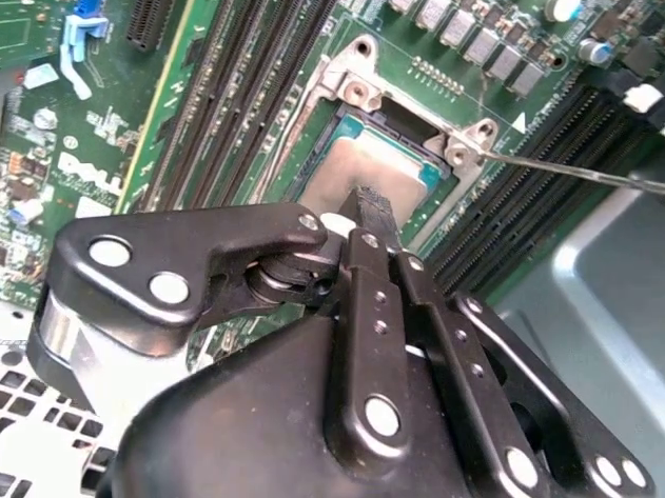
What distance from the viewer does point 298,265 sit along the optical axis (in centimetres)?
11.0

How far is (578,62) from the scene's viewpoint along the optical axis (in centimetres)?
14.6

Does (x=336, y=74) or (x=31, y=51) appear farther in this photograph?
(x=336, y=74)

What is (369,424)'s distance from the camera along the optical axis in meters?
0.059

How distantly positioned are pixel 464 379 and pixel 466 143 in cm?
10.2

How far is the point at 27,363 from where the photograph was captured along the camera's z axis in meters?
0.250

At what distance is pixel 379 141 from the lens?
15.6 centimetres

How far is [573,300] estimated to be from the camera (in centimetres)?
17.0

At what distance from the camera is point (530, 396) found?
0.334 ft

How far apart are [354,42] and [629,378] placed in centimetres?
14.6

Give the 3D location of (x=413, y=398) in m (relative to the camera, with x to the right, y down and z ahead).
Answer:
(0.015, 0.028, 0.079)

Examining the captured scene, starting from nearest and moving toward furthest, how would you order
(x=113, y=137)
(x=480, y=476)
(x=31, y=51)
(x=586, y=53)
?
(x=480, y=476) → (x=31, y=51) → (x=586, y=53) → (x=113, y=137)

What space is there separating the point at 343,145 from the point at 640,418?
132 mm

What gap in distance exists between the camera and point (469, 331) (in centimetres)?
10.1

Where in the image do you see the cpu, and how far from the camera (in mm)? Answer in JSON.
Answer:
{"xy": [364, 170], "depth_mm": 159}

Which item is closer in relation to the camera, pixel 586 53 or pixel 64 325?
pixel 64 325

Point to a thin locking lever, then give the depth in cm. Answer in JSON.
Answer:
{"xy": [574, 170], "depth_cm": 11.8}

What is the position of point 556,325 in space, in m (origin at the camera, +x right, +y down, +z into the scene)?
(0.092, 0.032, 0.171)

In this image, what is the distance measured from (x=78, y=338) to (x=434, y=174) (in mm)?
133
